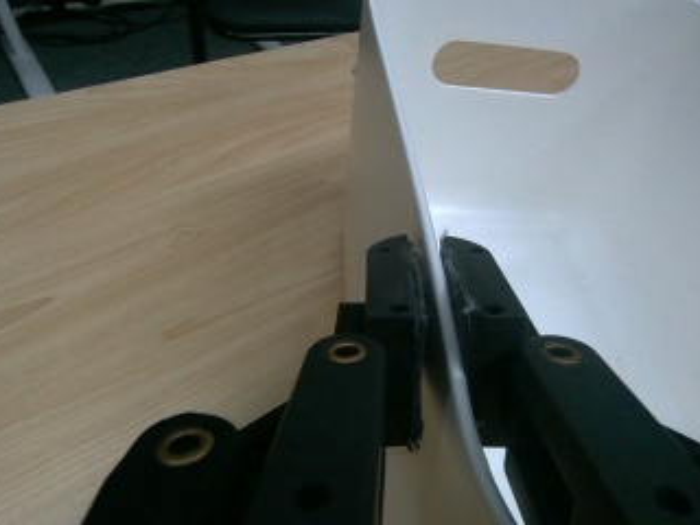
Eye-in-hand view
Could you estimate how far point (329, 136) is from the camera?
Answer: 372 mm
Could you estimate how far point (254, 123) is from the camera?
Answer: 375 mm
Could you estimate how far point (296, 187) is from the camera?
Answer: 327 mm
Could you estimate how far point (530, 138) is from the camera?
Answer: 270 mm
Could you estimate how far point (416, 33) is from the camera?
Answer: 231 mm
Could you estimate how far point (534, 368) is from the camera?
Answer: 65 mm
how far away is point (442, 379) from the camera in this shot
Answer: 77 mm
